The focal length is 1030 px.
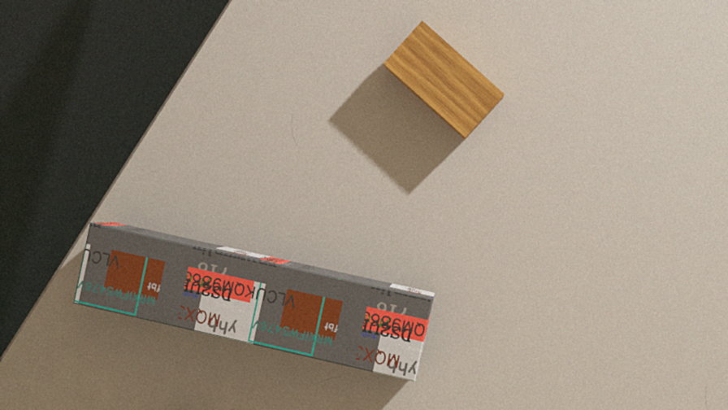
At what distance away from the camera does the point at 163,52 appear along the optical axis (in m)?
1.18

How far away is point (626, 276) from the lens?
0.58 meters

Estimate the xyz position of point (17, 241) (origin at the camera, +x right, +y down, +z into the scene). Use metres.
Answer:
(-0.376, 0.039, 1.123)

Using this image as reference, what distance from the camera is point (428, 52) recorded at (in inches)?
22.65

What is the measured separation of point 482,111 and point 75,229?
821mm

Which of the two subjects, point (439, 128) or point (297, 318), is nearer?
point (297, 318)

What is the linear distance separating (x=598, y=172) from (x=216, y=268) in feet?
0.72

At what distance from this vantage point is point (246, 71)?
0.61m

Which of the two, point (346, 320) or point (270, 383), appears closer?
point (346, 320)

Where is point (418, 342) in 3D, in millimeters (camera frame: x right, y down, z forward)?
(29, 73, 553)

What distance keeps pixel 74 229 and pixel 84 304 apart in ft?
2.39

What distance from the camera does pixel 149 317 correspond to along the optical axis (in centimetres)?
56.7

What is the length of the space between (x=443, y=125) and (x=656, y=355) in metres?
0.18

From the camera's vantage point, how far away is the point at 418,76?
0.58 meters

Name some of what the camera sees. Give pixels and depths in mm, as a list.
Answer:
- block [444, 80]: 574 mm
- box [254, 298]: 561 mm

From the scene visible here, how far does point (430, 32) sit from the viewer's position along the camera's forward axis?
1.888ft

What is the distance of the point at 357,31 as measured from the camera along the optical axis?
0.60 metres
